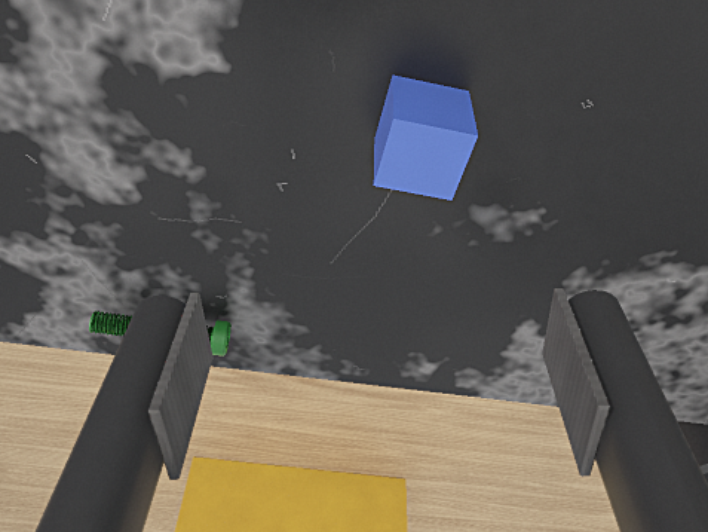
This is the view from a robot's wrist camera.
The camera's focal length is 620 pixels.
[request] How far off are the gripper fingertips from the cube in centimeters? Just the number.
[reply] 6.9
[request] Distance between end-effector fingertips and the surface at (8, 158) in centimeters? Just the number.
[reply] 16.9
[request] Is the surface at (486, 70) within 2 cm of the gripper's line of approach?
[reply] Nope
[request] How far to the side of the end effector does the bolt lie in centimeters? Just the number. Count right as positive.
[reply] -11.2
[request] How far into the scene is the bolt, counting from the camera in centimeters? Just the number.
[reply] 27.9
